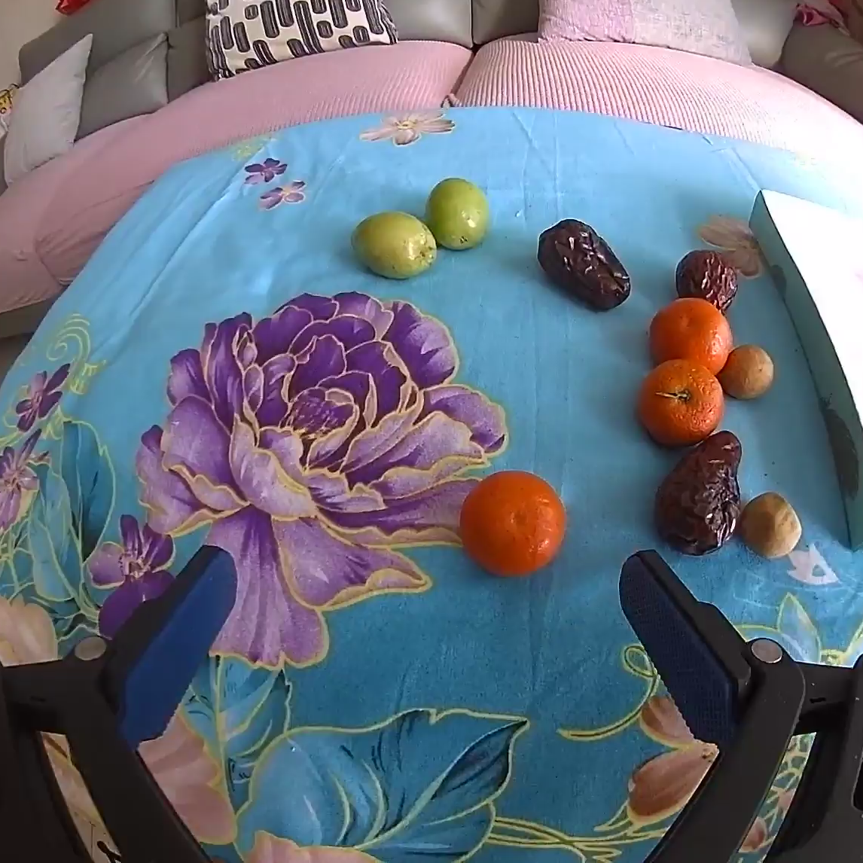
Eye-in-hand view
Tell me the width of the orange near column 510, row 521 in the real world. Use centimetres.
about 3.5cm
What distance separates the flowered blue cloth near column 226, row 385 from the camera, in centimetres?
about 21.8cm
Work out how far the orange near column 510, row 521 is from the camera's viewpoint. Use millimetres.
about 141mm
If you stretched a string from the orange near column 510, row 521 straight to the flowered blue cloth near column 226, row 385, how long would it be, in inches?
about 6.1in
